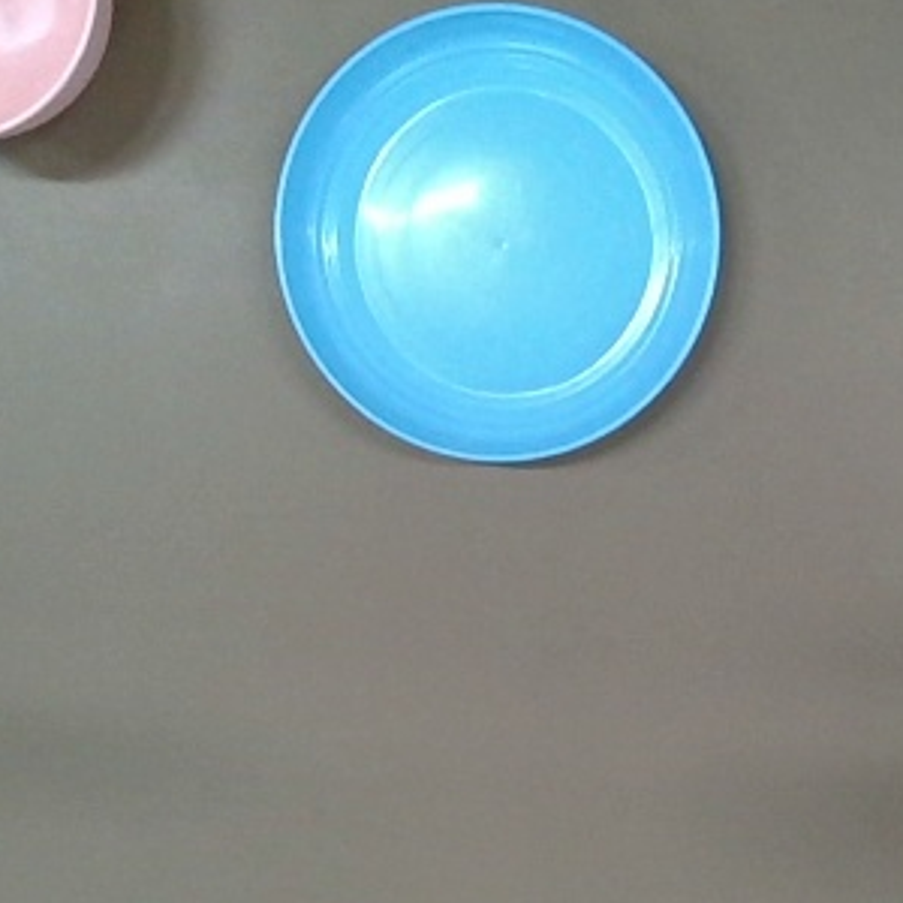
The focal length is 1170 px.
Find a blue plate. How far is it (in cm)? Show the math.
Pixel: (495, 197)
Opposite edges: (498, 4), (498, 459)
Apparent size = 459 - 4 = 455 px
Actual size ≈ 19.8 cm
Depth = focal length × actual size / apparent size = 1170 × 19.8 / 455 = 50.9 cm
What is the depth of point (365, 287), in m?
0.536
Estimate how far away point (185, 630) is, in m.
0.574
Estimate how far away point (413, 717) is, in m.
0.578
